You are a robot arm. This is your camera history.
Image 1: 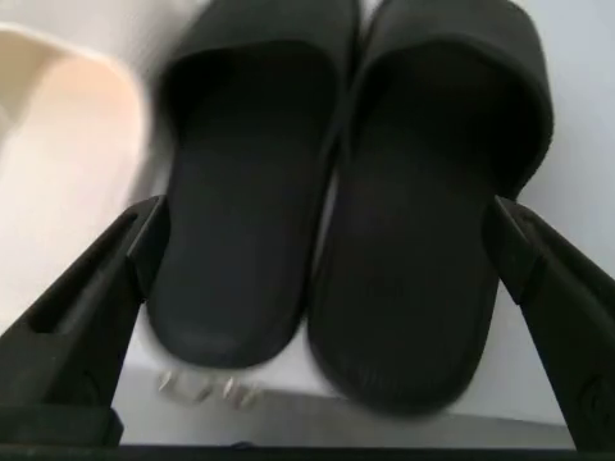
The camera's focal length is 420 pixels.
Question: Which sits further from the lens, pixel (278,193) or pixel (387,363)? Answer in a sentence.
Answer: Pixel (278,193) is further.

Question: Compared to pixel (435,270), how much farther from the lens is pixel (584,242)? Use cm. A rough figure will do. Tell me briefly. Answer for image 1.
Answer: Looks like 4cm.

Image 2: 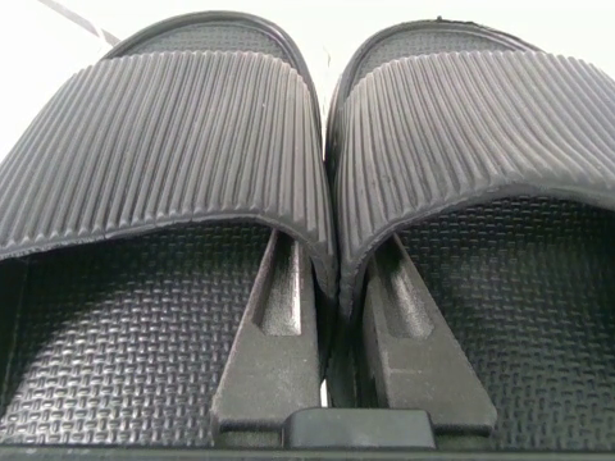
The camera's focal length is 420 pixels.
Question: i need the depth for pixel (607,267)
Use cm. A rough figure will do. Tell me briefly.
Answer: Maybe 11cm.

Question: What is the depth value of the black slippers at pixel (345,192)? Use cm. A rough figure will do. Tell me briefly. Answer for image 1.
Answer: 24cm or so.

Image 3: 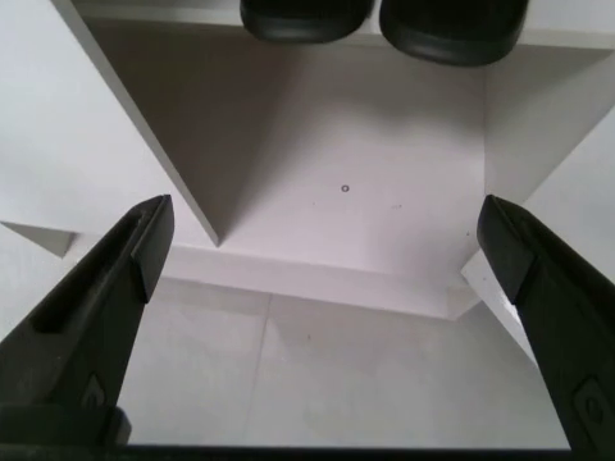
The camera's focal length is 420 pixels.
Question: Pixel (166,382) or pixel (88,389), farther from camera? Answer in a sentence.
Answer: It's pixel (166,382).

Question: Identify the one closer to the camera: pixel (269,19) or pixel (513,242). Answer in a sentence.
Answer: That would be pixel (513,242).

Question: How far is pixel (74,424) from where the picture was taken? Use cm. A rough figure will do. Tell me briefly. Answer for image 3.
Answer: Looks like 6cm.

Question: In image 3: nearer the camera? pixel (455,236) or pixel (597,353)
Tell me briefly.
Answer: Should be pixel (597,353).

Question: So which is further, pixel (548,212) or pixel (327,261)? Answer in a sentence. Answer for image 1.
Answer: Pixel (548,212) is further.

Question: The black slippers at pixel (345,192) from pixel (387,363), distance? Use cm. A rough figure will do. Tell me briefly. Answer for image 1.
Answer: Somewhere around 10cm.

